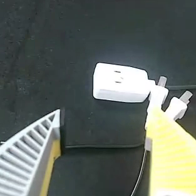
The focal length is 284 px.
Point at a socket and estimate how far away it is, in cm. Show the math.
Location: (120, 84)
Opposite edges: (93, 80), (151, 87)
Size in the image = √((151 - 93)² + (87 - 80)²) = 58 px
True size ≈ 5.3 cm
Distance = focal length · true size / size in the image = 284 · 5.3 / 58 = 26.0 cm
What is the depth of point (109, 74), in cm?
25.4
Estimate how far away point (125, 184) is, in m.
0.218
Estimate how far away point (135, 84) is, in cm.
25.2
